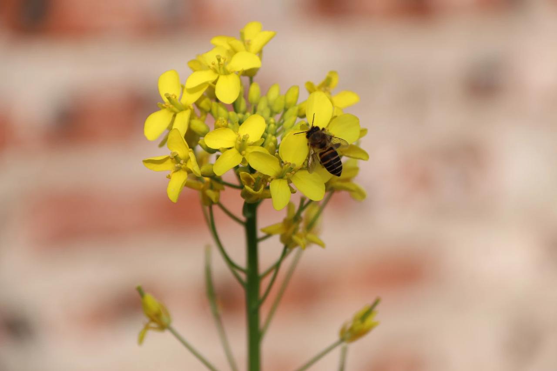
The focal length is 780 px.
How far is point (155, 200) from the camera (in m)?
0.236
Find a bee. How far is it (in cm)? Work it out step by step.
Pixel: (323, 150)
Opposite edges: (311, 121), (338, 176)
Apparent span = sqrt((338 - 311)^2 + (176 - 121)^2) = 61 px
Physical span ≈ 1.2 cm
Distance from the camera = focal length * physical span / apparent span = 780 * 1.2 / 61 = 15.3 cm
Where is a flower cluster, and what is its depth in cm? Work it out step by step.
Pixel: (248, 127)
Opposite edges: (158, 107), (367, 154)
Apparent span = sqrt((367 - 158)^2 + (154 - 107)^2) = 214 px
Physical span ≈ 4.3 cm
Distance from the camera = focal length * physical span / apparent span = 780 * 4.3 / 214 = 15.7 cm
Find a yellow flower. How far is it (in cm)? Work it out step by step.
Pixel: (320, 120)
Opposite edges: (283, 158), (350, 114)
Apparent span = sqrt((350 - 283)^2 + (158 - 114)^2) = 80 px
Physical span ≈ 1.5 cm
Distance from the camera = focal length * physical span / apparent span = 780 * 1.5 / 80 = 14.6 cm
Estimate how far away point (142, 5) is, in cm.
22.1
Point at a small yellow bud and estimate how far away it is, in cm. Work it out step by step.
Pixel: (360, 323)
Opposite edges: (343, 339), (380, 299)
Apparent span = sqrt((380 - 343)^2 + (339 - 299)^2) = 54 px
Physical span ≈ 1.2 cm
Distance from the camera = focal length * physical span / apparent span = 780 * 1.2 / 54 = 17.3 cm
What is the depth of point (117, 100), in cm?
22.6
